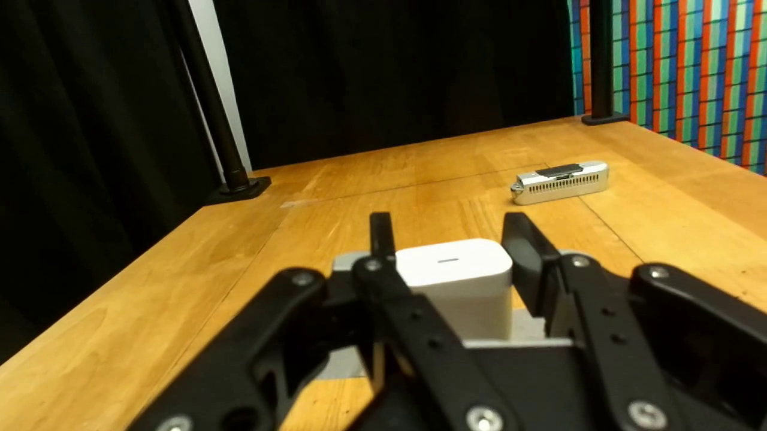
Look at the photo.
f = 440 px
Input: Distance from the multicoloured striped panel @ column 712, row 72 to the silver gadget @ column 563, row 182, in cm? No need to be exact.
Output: approx. 65 cm
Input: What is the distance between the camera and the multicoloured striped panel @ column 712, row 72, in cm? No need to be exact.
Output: approx. 82 cm
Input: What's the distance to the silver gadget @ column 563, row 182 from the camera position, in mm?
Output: approx. 414 mm
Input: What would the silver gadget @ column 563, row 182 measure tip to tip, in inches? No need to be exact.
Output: approx. 4 in
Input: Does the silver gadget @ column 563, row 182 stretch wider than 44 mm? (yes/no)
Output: no
